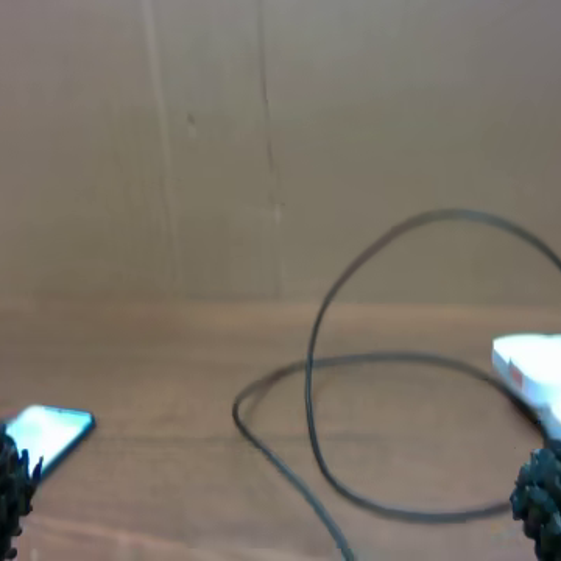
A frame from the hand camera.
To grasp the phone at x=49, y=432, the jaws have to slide left.
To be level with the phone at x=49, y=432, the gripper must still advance 262 millimeters.
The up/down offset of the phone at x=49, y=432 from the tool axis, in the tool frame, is 226 millimeters down.
